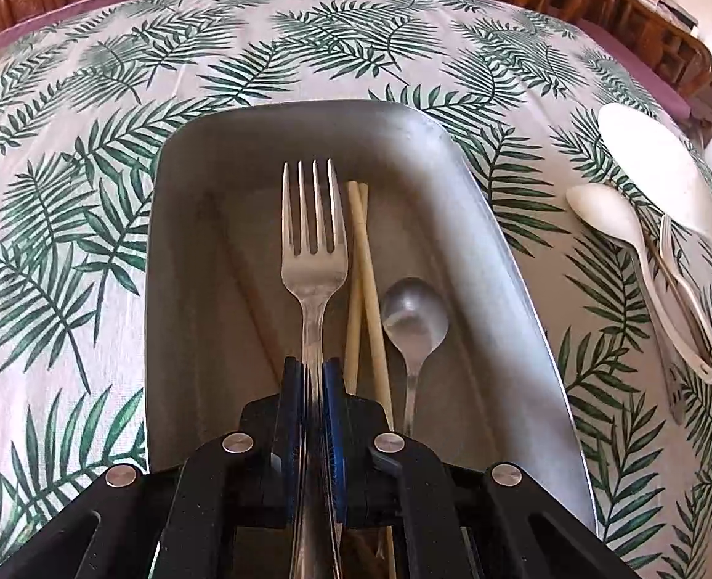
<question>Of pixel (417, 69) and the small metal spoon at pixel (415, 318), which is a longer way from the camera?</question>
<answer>pixel (417, 69)</answer>
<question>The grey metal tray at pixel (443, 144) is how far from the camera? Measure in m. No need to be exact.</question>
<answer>about 0.15 m</answer>
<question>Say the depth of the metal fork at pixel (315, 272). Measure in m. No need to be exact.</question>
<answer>about 0.14 m</answer>
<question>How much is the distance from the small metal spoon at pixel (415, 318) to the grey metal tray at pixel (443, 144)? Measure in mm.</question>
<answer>about 77 mm</answer>
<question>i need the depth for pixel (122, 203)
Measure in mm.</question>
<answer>about 178 mm</answer>
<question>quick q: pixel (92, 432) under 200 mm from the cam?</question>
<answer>yes</answer>
